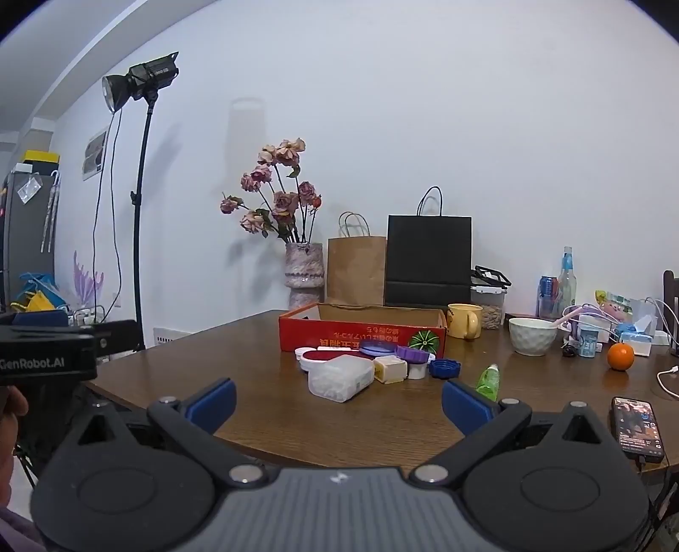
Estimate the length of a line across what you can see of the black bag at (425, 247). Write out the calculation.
Real size ≈ 24.9 cm
Edge pixels: (386, 246), (471, 249)
Apparent size = √((471 - 386)² + (249 - 246)²) = 85 px
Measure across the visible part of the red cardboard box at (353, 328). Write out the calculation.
Real size ≈ 32.4 cm
Edge pixels: (279, 326), (446, 332)
Apparent size = √((446 - 279)² + (332 - 326)²) = 167 px
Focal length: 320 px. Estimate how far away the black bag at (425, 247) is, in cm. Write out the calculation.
Depth = focal length × real size / apparent size = 320 × 24.9 / 85 = 93.7 cm
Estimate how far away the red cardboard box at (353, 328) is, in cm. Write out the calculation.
Depth = focal length × real size / apparent size = 320 × 32.4 / 167 = 62.1 cm
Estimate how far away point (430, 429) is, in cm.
33.6
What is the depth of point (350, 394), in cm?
41.7
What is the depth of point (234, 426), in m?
0.34
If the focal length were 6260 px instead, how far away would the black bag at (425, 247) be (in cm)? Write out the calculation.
Depth = focal length × real size / apparent size = 6260 × 24.9 / 85 = 1833.8 cm
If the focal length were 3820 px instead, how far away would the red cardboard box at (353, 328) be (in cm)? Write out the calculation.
Depth = focal length × real size / apparent size = 3820 × 32.4 / 167 = 741.1 cm
